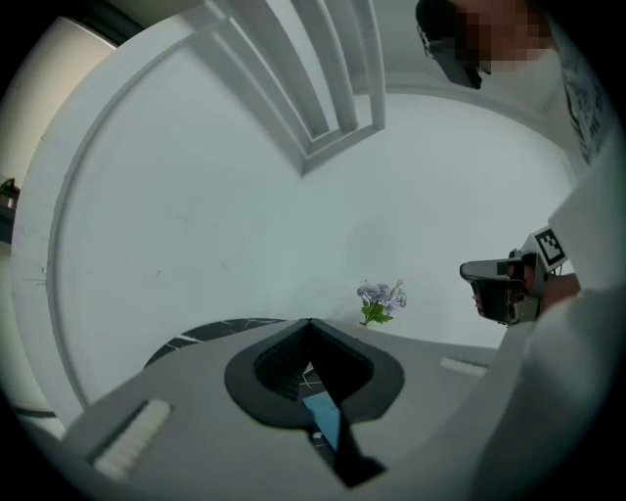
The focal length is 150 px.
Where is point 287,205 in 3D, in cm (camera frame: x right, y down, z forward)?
(-14.9, -25.9, 88.0)

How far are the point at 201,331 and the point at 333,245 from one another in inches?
28.19

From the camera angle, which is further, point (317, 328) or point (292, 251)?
point (292, 251)

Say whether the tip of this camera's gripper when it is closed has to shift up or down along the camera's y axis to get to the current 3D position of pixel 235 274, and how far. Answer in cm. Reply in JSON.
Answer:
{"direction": "down", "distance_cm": 6.2}

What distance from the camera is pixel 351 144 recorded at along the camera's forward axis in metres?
0.88

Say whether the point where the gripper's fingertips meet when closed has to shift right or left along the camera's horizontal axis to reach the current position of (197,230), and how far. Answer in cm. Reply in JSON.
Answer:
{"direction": "left", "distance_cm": 39.0}

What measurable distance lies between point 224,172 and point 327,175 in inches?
25.31

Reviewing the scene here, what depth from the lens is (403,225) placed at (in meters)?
0.67

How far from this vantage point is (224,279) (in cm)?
54.5

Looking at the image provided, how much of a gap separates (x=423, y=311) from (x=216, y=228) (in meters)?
0.94

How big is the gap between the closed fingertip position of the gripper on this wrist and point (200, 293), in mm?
542

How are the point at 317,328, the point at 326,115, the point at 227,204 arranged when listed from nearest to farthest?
the point at 317,328 < the point at 227,204 < the point at 326,115

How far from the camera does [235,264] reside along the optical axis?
23.12 inches

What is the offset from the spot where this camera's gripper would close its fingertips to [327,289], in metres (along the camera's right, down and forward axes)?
(0.076, 0.166, 0.656)

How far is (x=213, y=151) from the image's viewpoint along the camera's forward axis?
40.6cm

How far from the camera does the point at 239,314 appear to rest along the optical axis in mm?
628

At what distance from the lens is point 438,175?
62.8 centimetres

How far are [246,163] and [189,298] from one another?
57.5 centimetres

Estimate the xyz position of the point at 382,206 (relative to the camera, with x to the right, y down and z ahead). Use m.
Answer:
(0.384, -0.221, 0.732)

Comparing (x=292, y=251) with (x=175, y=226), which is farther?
(x=292, y=251)

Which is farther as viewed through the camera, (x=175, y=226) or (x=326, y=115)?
(x=326, y=115)

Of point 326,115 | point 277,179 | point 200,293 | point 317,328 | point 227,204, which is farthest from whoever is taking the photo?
point 326,115

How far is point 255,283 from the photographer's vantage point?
2.352ft

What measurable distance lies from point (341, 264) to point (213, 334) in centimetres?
64.7

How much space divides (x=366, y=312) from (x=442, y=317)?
41.8 cm

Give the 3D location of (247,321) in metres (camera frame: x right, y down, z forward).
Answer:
(-0.291, 0.338, 0.607)

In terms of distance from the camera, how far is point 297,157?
0.90 metres
